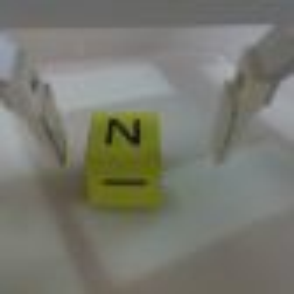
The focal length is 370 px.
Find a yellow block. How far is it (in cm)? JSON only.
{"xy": [127, 176], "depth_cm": 15.7}
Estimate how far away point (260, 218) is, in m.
0.173
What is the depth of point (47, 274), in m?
0.141
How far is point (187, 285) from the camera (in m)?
0.142
